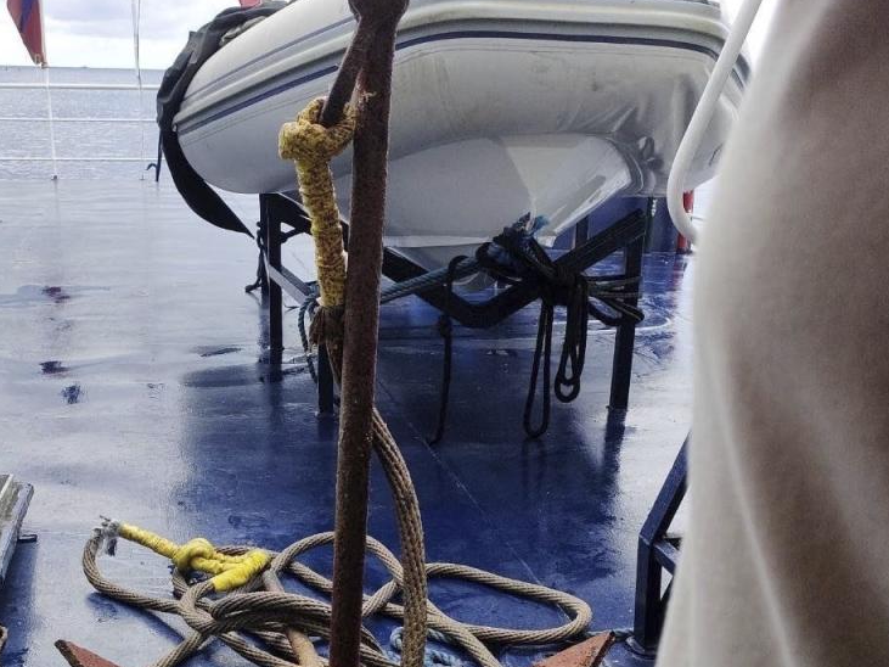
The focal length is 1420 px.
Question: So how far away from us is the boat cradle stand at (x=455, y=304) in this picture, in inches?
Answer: 167.5 inches

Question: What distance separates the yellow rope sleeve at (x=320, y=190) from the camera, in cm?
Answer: 181.3 centimeters

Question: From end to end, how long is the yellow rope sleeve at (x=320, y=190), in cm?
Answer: 26.3 centimeters

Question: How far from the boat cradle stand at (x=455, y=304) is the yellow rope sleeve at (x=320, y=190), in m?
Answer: 2.475 meters

